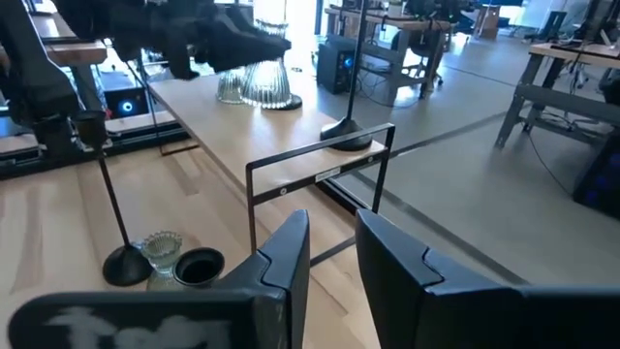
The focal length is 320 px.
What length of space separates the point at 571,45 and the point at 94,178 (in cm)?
302.4

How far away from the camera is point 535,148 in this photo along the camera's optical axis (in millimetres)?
2747

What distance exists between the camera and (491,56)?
505.4 centimetres

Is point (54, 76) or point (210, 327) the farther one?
point (54, 76)

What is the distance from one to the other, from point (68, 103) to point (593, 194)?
8.852 feet

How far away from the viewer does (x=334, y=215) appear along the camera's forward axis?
1.683 feet

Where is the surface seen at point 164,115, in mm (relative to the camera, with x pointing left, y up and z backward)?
(347, 137, -756)

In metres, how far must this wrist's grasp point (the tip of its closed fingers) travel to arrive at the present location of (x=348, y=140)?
0.27

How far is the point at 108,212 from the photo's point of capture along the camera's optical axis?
0.48 metres

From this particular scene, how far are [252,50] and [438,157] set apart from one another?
8.038ft

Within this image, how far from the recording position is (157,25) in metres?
0.35

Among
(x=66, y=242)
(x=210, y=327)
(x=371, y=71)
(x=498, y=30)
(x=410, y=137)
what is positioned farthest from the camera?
(x=498, y=30)

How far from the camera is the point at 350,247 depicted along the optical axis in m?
0.46

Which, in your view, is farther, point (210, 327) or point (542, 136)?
point (542, 136)

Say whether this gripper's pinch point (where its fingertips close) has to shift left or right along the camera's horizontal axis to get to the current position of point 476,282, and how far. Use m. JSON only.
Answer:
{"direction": "right", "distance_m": 0.022}

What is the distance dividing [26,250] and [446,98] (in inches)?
159.92

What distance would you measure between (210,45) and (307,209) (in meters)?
0.29

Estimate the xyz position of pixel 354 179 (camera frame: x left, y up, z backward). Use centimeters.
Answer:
(-31.8, -4.9, -219.2)

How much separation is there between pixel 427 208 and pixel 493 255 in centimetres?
43.9

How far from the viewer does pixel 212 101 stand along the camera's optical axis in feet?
1.67

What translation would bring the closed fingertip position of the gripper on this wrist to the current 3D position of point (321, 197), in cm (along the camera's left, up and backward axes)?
(-1.2, -2.4, -44.5)

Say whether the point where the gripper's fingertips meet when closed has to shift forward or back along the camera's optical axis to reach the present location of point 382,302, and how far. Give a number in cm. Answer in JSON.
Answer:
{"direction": "back", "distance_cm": 2.7}

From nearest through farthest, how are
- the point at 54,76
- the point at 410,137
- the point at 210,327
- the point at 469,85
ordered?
the point at 210,327
the point at 54,76
the point at 410,137
the point at 469,85

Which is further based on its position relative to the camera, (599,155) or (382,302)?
(599,155)

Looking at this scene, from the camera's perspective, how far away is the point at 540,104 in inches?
95.44

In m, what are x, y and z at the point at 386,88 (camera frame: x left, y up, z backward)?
(-0.866, 0.934, -3.507)

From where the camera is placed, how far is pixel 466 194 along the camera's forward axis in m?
2.11
